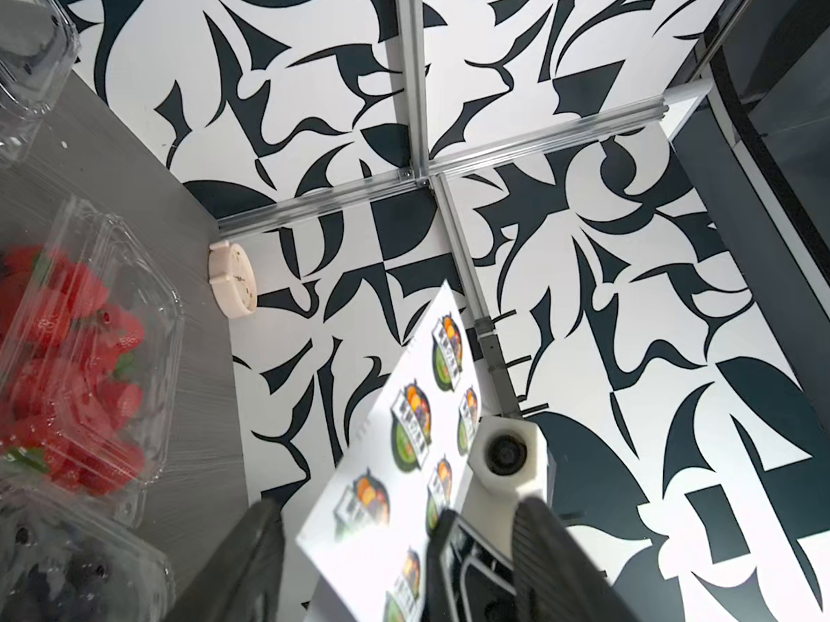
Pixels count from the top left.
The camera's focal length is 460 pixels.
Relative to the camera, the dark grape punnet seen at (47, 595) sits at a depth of 10.0 in.
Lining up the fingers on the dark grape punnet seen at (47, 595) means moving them 7.4 in to the left and 7.0 in down.
